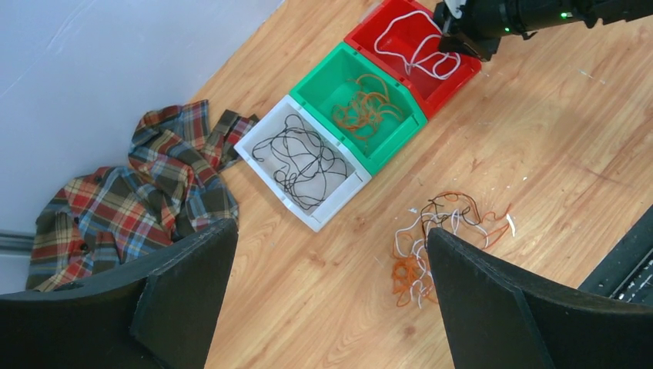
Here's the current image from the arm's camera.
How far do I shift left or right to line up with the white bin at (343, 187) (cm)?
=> Estimate: 1.3 centimetres to the right.
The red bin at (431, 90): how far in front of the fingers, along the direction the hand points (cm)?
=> 36.8 centimetres along the approach axis.
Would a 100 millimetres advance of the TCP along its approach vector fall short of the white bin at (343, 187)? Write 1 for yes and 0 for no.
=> 1
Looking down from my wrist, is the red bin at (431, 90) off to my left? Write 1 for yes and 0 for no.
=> 0
